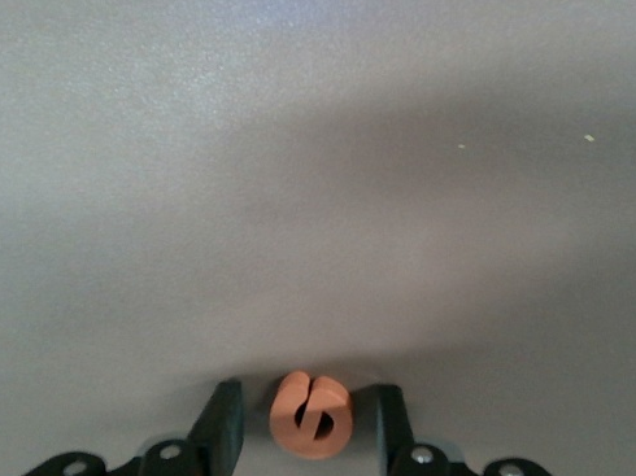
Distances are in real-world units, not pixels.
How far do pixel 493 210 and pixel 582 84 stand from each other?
3.9cm

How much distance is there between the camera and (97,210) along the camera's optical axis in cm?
15.0

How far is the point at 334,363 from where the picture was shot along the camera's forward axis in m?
0.154

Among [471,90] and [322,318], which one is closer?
[471,90]

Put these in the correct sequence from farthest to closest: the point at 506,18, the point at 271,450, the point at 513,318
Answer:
the point at 271,450
the point at 513,318
the point at 506,18

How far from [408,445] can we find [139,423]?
0.307ft

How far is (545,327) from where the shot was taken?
0.144m

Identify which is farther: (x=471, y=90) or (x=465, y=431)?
(x=465, y=431)

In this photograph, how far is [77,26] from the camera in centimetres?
13.7

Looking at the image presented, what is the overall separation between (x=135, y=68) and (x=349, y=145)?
0.203ft

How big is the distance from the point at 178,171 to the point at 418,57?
0.240ft

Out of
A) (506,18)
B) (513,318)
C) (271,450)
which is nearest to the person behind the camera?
(506,18)

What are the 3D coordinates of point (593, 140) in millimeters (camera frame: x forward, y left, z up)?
(129, -73, 26)

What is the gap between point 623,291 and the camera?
0.455ft

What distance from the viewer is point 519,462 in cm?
10.7

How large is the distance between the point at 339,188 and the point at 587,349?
0.087m

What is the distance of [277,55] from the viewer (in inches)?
5.23

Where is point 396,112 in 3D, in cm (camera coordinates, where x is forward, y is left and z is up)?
(13.3, -2.1, 3.4)

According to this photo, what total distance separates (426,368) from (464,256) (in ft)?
0.122

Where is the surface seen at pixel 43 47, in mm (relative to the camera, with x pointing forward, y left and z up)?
(139, 75, 52)

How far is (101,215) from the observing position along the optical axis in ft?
0.492

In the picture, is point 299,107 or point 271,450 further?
point 271,450

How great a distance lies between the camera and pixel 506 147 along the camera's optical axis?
0.433 feet
